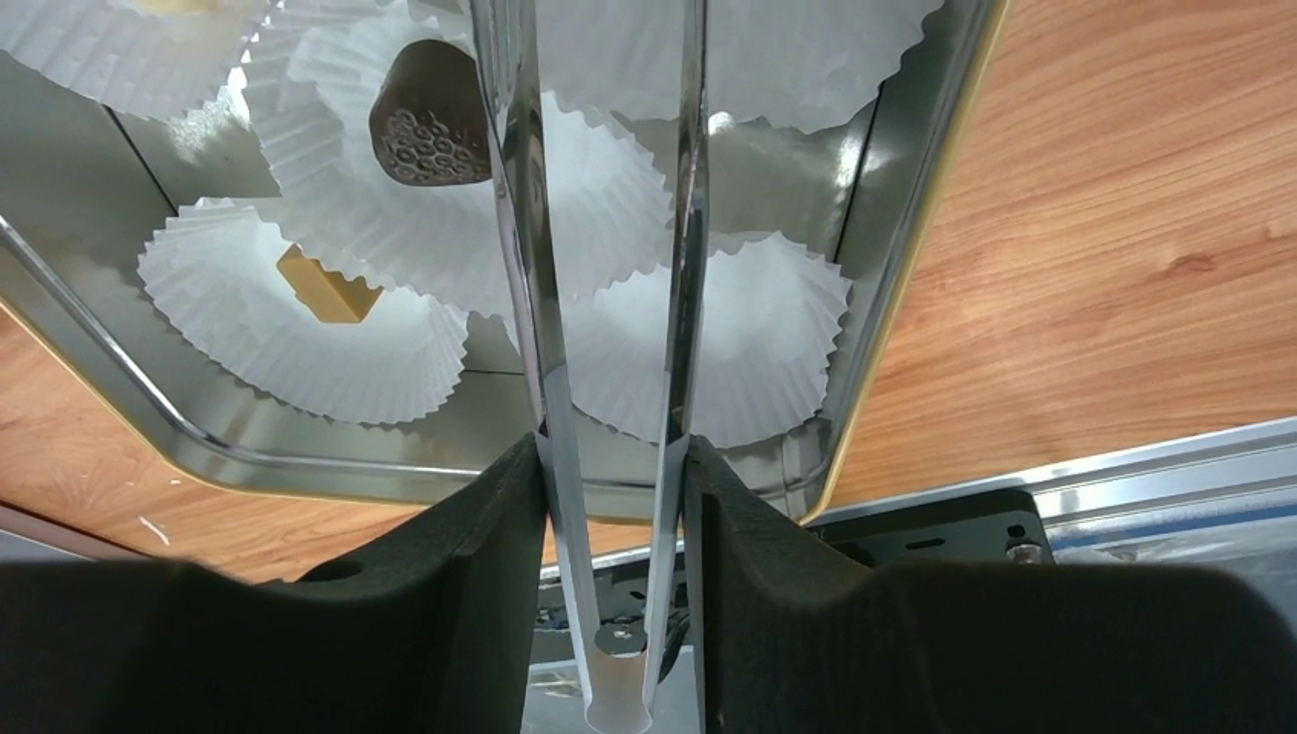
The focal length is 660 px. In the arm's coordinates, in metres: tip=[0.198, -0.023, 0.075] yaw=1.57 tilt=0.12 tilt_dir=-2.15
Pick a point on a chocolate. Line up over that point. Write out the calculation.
Chocolate: at (430, 130)
Spot straight below the gripper: (640, 299)
Gap right in the picture: about -0.042 m
Gap up in the picture: about 0.057 m
Picture right, in the arm's axes = (cos(yaw), sin(yaw)) = (cos(1.57), sin(1.57)) = (0.001, 1.000)
Picture up, in the arm's axes = (-sin(yaw), cos(yaw)) = (-1.000, 0.001)
Move = gap right * picture right + gap up * picture up = -0.042 * (0.001, 1.000) + 0.057 * (-1.000, 0.001) = (-0.057, -0.042) m
Target = tip + move = (0.198, -0.023) + (-0.057, -0.042) = (0.141, -0.065) m
Distance to move = sqrt((-0.057)^2 + (-0.042)^2) = 0.071 m
Lined up before moving (within 0.02 m)? 0.071 >= 0.02, so no
